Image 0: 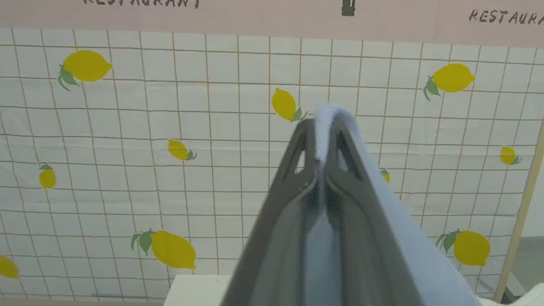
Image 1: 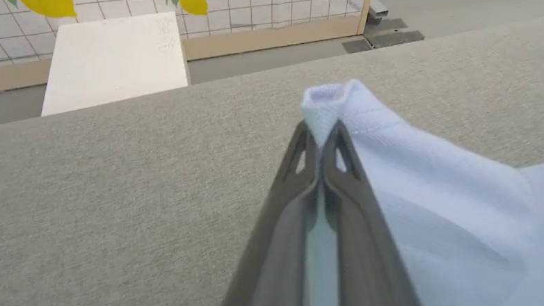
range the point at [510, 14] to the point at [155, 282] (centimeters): 121.4
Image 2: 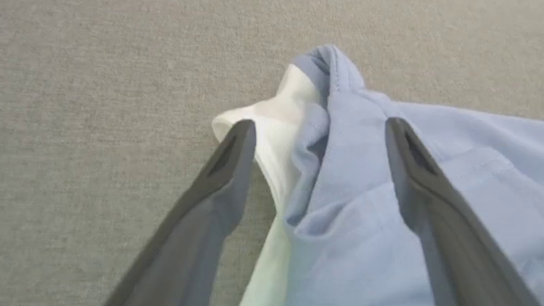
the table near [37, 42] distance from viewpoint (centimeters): 20.7
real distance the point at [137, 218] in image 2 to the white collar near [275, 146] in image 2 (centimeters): 7.4
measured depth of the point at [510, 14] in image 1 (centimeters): 94.2
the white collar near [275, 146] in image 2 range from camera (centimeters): 16.1
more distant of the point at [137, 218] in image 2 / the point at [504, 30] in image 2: point at [504, 30] in image 2
